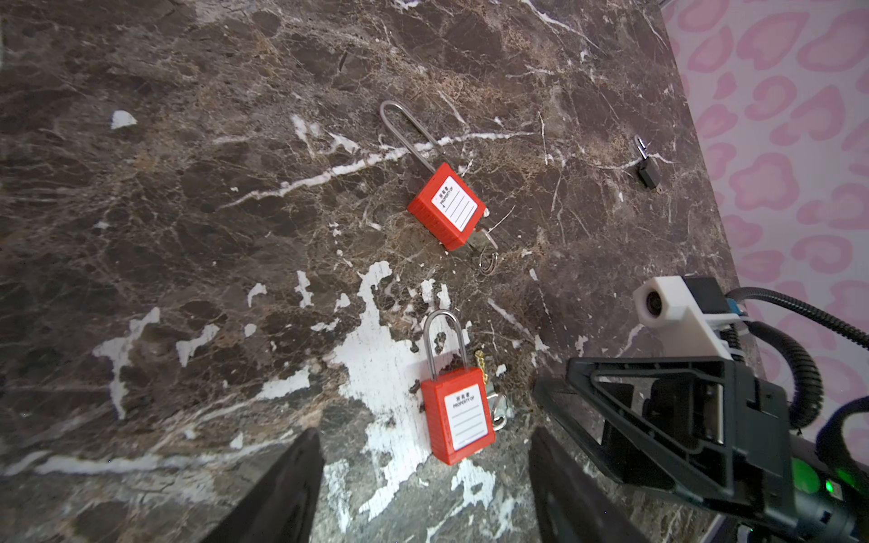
quick one: does the long-shackled red padlock near (454, 392) move right or left to get to the small dark padlock near (647, 170)? Right
Moving the long-shackled red padlock near (454, 392) so it sits at the small dark padlock near (647, 170): farther from the camera, or closer to the camera? Farther
Is the long-shackled red padlock near (454, 392) more than 2.6 in wide from edge to edge? (yes/no) No
Which vertical direction in the frame gets the small dark padlock near (647, 170) over to the long-shackled red padlock near (454, 392)? Down
